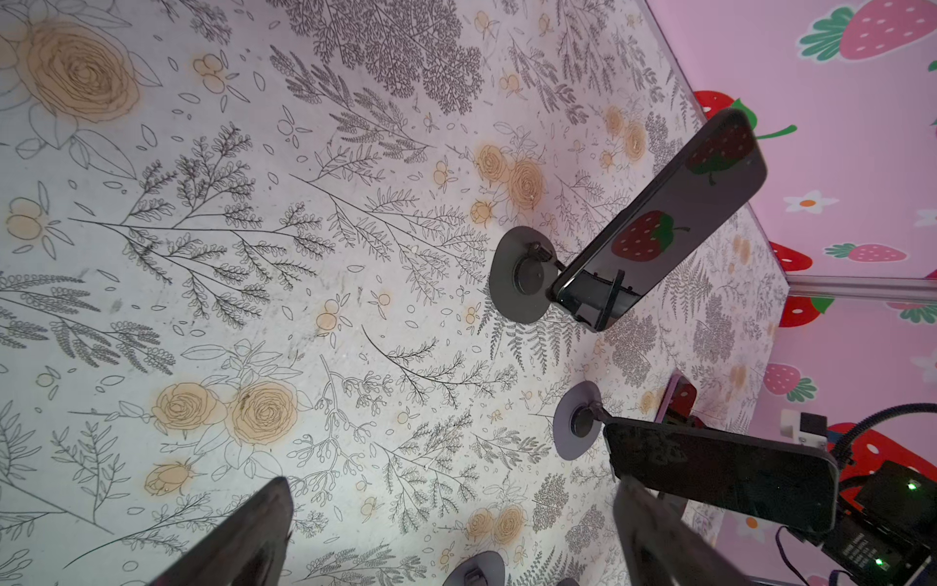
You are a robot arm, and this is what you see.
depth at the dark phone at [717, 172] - 8.0 in
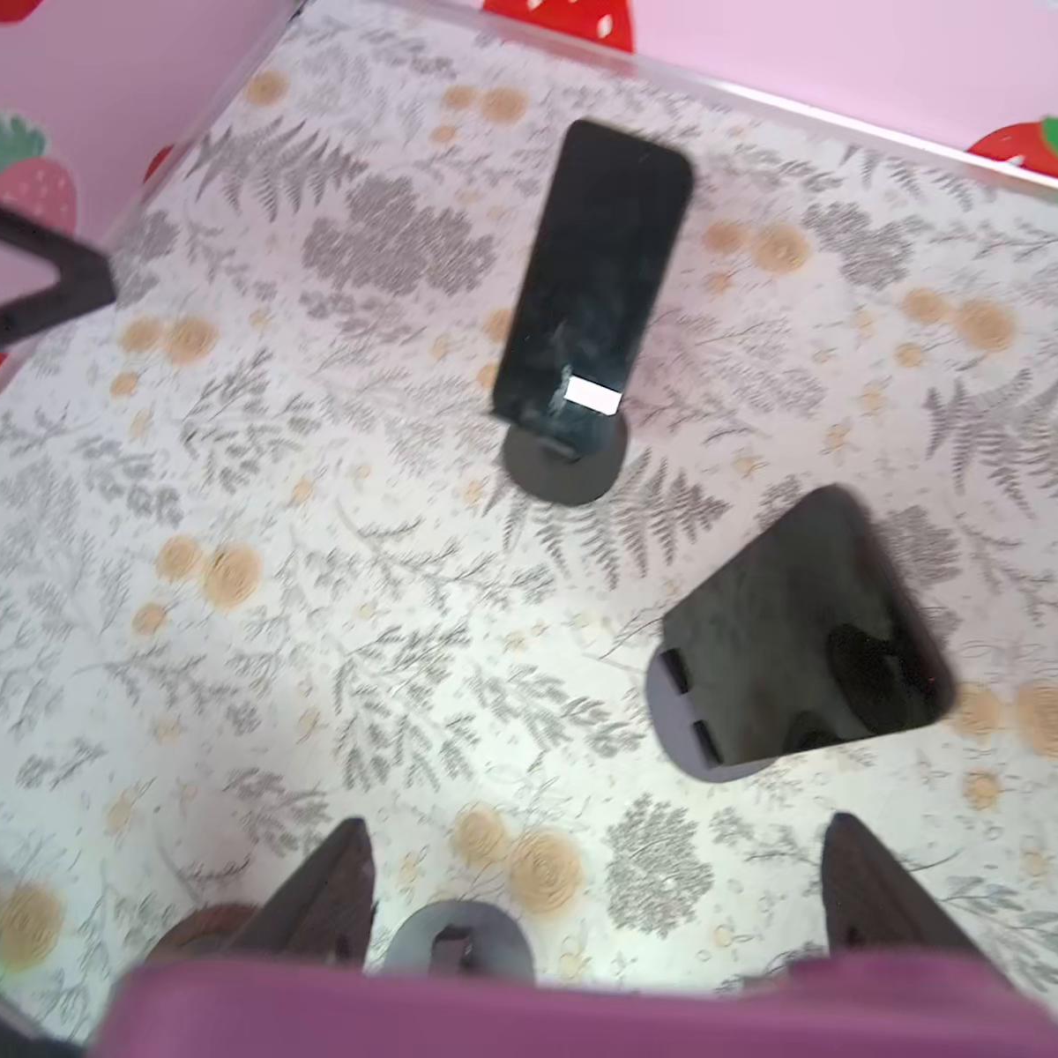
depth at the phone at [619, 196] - 11.6 in
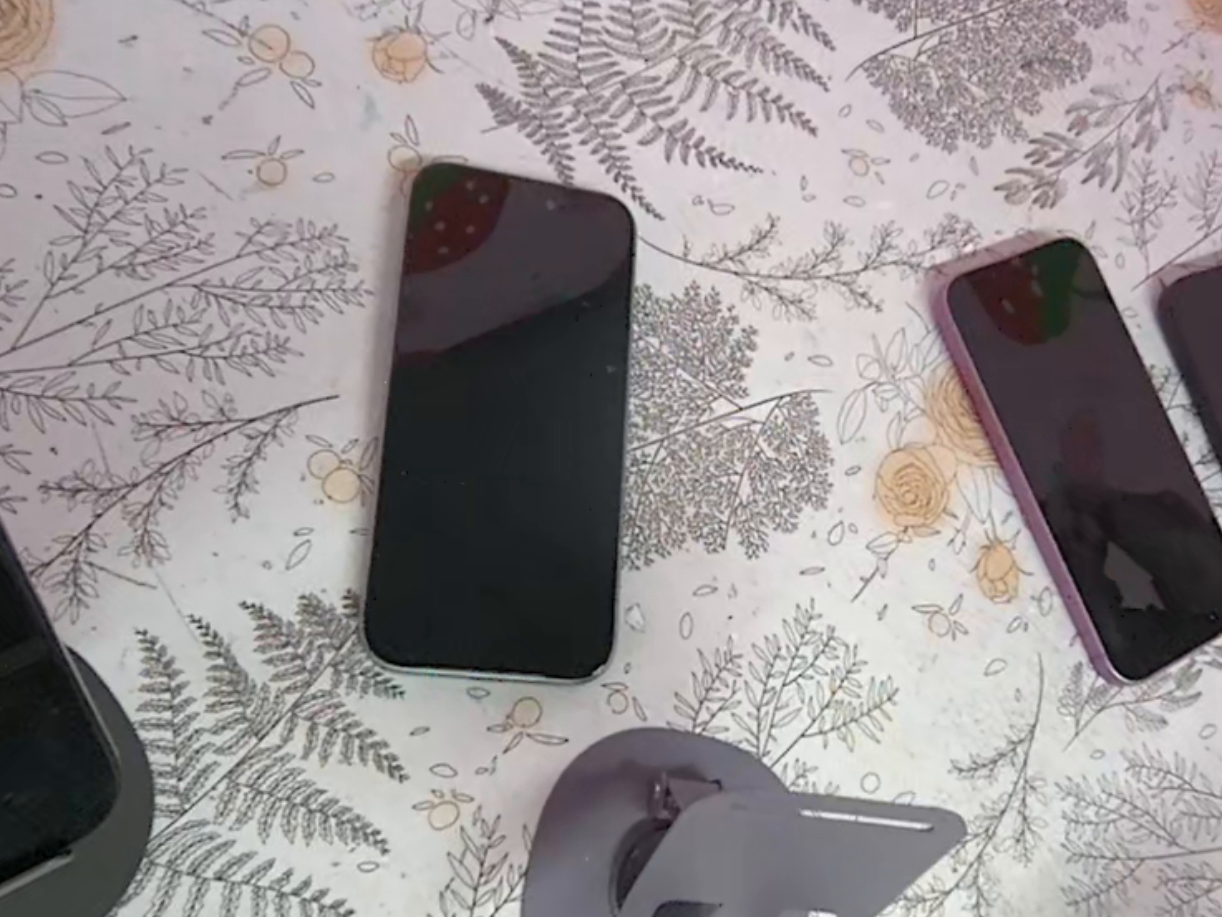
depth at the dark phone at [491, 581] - 12.1 in
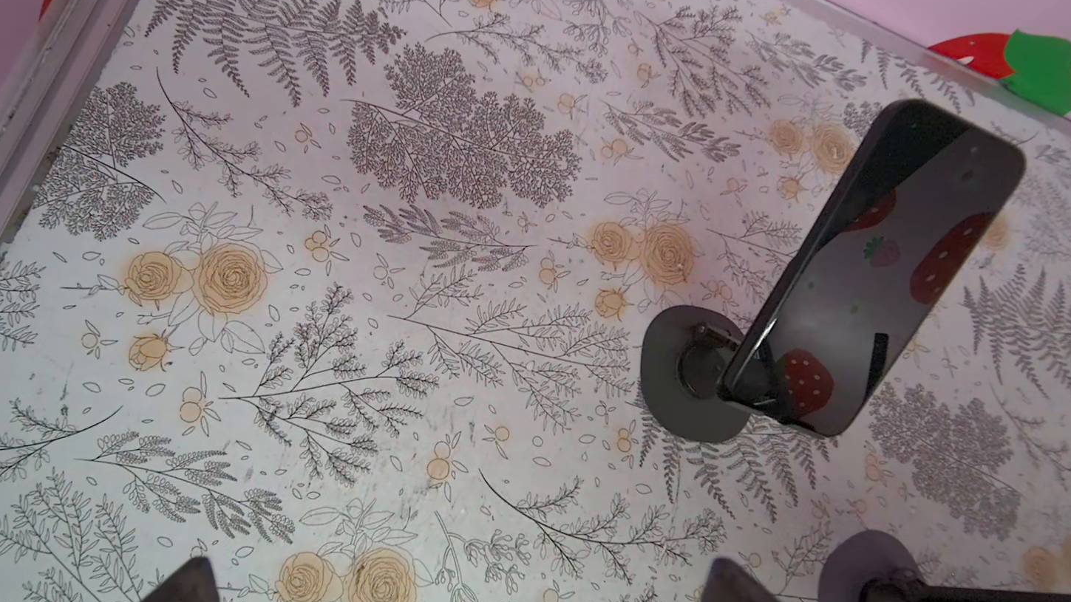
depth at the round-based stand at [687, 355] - 12.4 in
